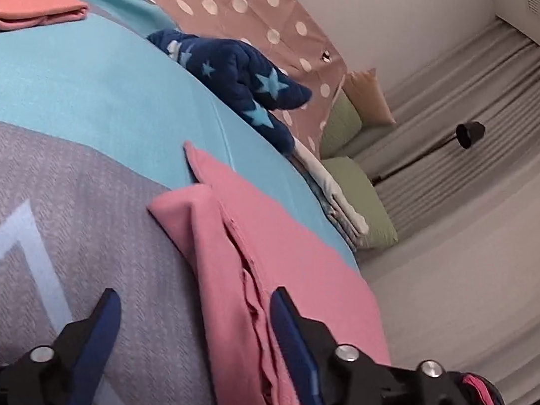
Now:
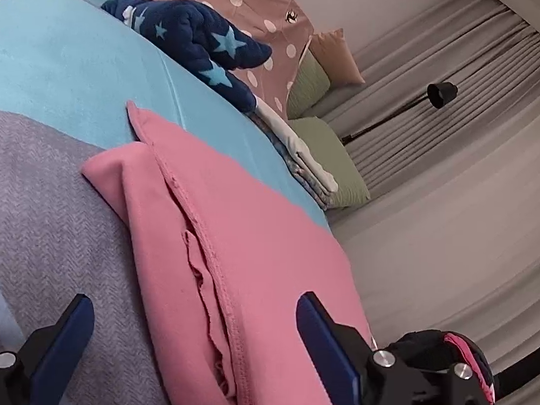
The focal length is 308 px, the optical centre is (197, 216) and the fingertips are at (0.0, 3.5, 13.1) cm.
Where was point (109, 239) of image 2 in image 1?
[173, 273]
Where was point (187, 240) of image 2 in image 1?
[244, 279]
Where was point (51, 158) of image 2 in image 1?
[120, 193]
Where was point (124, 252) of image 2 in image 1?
[186, 286]
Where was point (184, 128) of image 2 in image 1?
[233, 169]
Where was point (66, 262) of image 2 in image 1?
[135, 293]
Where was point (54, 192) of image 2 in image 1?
[123, 226]
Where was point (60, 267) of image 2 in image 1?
[128, 298]
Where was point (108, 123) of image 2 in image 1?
[169, 161]
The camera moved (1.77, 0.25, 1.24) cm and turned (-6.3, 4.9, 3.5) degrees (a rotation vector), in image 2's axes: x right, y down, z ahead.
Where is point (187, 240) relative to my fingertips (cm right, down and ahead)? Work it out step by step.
Match in image 1: (244, 279)
Lens distortion: small
With the camera's turn undone = (244, 279) rotated by (6.3, -4.9, -3.5) degrees = (219, 242)
Parallax in x = 219 - 187 = 32 px
Pixels from centre = 219 - 197 = 22 px
Depth = (focal length * move right - pixels from centre * move ahead) / parallax = (308 * 1.77 - 22 * 1.24) / 32 = (545.16 - 27.28) / 32 = 517.88 / 32 = 16.2 cm
Right of the camera = (x - centre x) * depth / focal length = (187 - 197) * 16.2 / 308 = -0.5 cm
Down from the camera = (y - centre y) * depth / focal length = (240 - 216) * 16.2 / 308 = 1.3 cm
From the fingertips = (right, down, depth) - fingertips = (-0.5, 1.3, 16.2) - (0.0, 3.5, 13.1) = (-0.5, -2.2, 3.1) cm
Would closing now pinch that exact spot? no
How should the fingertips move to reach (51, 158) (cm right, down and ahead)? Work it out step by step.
Match in image 1: (120, 193)
Lens distortion: too large to triangulate
Depth ≈ 13.8 cm
Right of the camera ≈ -7.2 cm
Down from the camera ≈ -2.9 cm
From the fingertips = (right, down, depth) - fingertips = (-7.2, -2.9, 13.8) - (0.0, 3.5, 13.1) = (-7.2, -6.4, 0.7) cm
Would closing now pinch that exact spot? no
